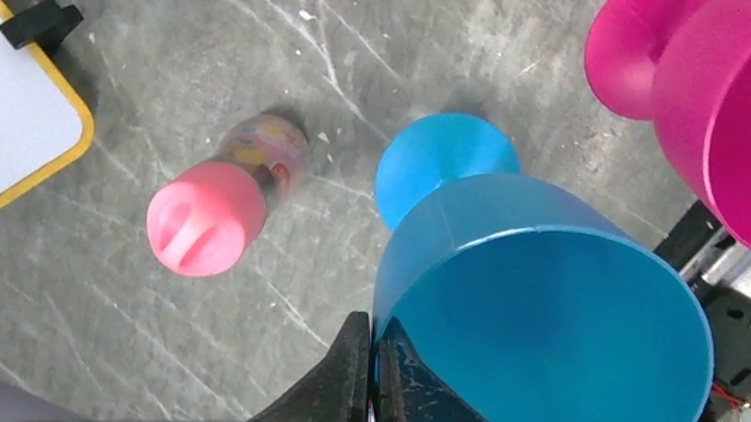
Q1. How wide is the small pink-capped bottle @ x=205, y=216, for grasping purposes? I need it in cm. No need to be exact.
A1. 4

